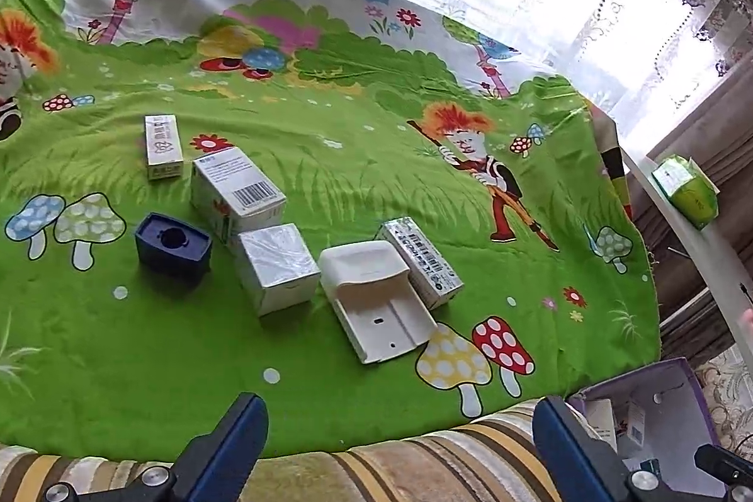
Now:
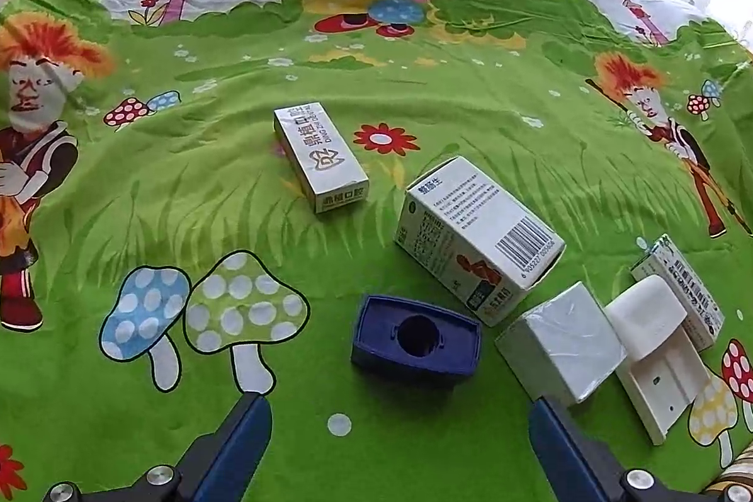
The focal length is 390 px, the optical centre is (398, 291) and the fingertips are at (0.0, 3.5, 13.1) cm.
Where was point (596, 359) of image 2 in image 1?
[290, 269]
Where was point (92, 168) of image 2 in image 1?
[27, 134]
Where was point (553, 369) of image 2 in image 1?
[252, 269]
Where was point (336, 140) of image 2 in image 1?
[174, 138]
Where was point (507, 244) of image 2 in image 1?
[240, 193]
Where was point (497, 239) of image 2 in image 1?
[236, 189]
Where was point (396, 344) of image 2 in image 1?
[159, 240]
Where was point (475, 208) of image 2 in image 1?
[230, 173]
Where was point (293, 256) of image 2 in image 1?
[127, 200]
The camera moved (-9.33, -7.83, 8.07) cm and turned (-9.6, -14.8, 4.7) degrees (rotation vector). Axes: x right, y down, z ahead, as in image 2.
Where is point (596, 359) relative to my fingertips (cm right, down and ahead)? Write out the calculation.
Same point in image 1: (290, 269)
Lens distortion: too large to triangulate
Estimated depth ≈ 14.8 cm
Right of the camera ≈ 8.4 cm
Down from the camera ≈ 2.9 cm
From the fingertips = (right, down, depth) - fingertips = (8.4, 2.9, 14.8) - (0.0, 3.5, 13.1) = (8.4, -0.6, 1.7) cm
Would the fingertips close on that exact spot? no
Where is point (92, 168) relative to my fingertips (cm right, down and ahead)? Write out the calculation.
Same point in image 1: (27, 134)
Lens distortion: too large to triangulate
Estimated depth ≈ 17.9 cm
Right of the camera ≈ -19.2 cm
Down from the camera ≈ -7.7 cm
From the fingertips = (right, down, depth) - fingertips = (-19.2, -7.7, 17.9) - (0.0, 3.5, 13.1) = (-19.2, -11.2, 4.8) cm
Would the fingertips close on that exact spot? no
